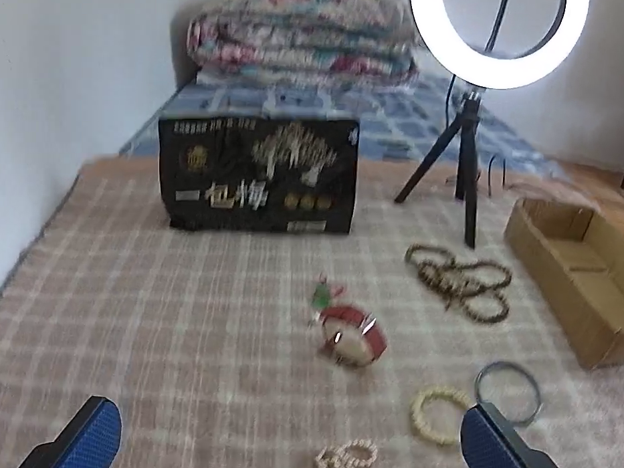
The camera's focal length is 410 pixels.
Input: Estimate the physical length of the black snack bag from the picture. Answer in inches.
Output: Approximately 9.3in
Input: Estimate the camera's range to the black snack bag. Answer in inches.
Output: Approximately 18.9in
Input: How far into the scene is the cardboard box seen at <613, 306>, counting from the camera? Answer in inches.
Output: Approximately 16.4in
